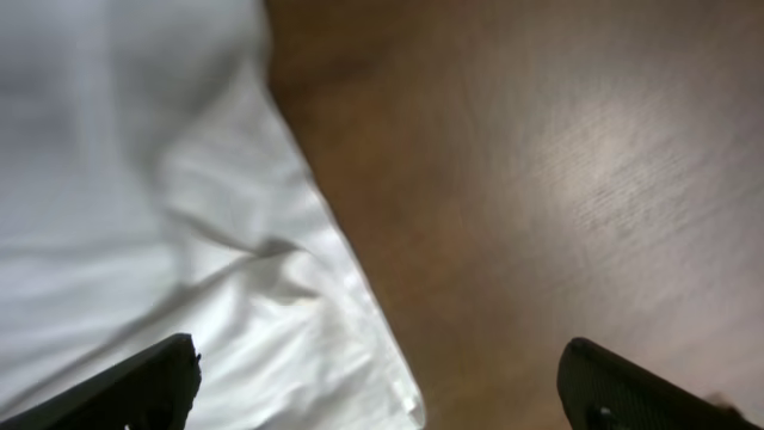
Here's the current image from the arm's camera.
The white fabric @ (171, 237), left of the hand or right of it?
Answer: left
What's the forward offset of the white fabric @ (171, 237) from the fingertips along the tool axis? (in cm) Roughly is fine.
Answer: 8
